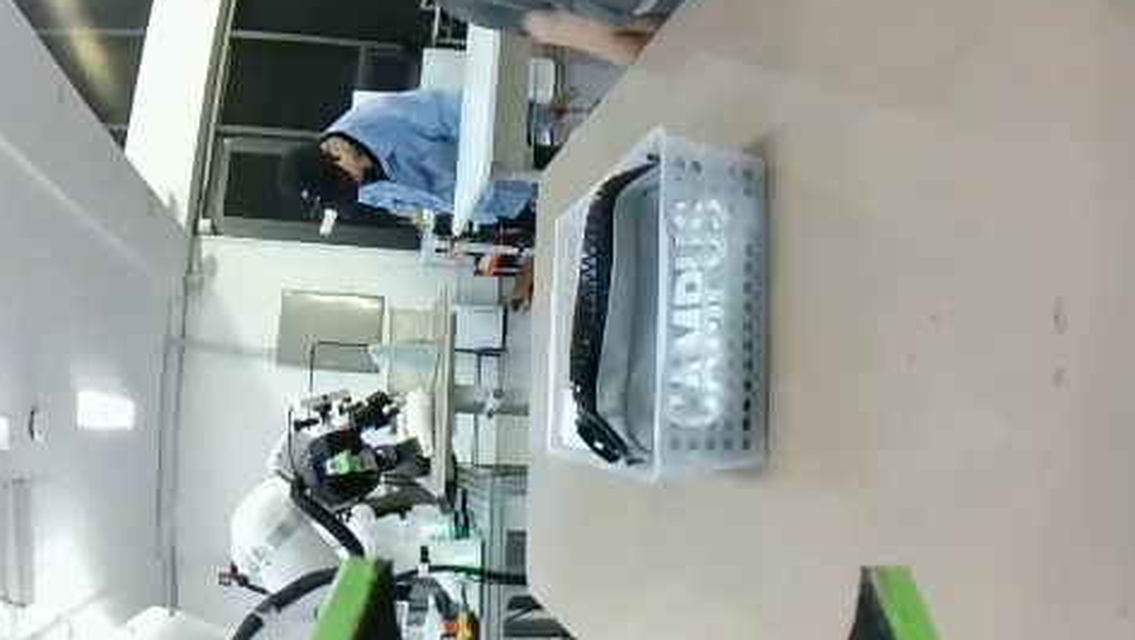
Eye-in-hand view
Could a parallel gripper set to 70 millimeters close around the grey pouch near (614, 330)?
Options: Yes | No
Yes
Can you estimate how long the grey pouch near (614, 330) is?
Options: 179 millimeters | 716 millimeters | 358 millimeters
179 millimeters
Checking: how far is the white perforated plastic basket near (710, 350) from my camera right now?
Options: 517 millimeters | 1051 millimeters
517 millimeters
